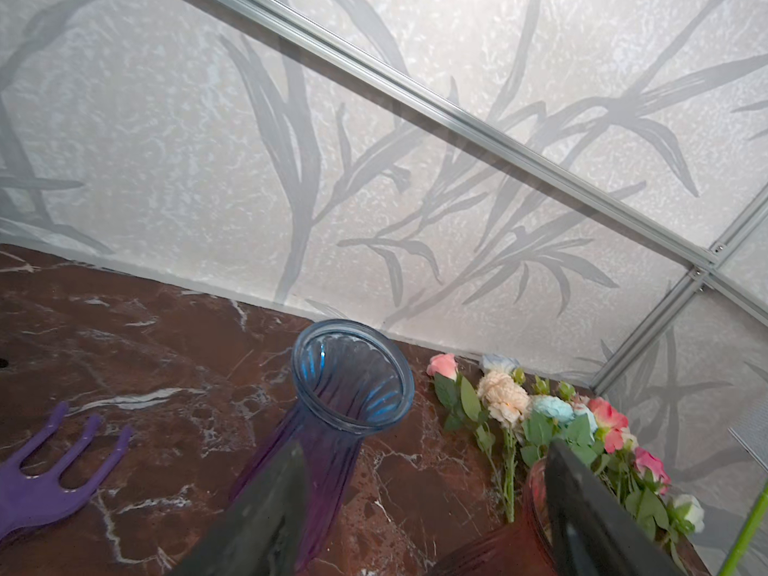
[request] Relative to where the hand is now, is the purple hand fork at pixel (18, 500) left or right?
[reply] left
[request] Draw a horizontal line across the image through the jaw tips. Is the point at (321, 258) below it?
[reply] no
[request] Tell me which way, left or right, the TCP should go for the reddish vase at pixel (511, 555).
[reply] right
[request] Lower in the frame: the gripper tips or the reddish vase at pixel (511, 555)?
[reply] the reddish vase at pixel (511, 555)
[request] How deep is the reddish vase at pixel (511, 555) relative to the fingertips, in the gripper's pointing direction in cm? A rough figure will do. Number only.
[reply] 10
